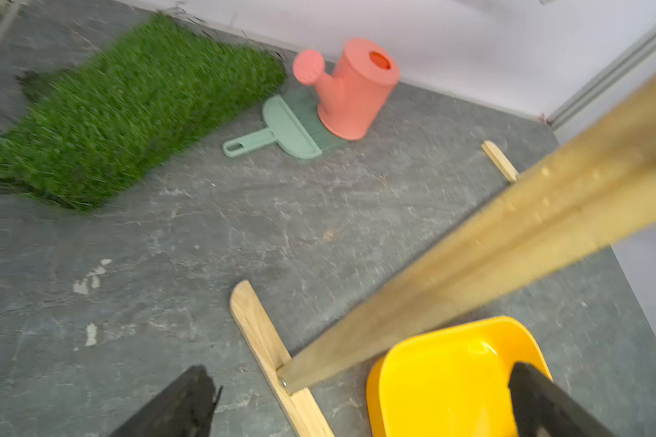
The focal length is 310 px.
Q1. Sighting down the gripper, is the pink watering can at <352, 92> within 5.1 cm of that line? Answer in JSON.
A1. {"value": true}

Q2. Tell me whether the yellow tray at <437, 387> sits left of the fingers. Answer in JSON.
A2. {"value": false}

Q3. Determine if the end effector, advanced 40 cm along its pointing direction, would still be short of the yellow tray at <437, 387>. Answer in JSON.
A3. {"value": false}

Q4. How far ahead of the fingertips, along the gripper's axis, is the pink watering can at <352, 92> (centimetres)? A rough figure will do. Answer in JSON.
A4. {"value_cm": 42}

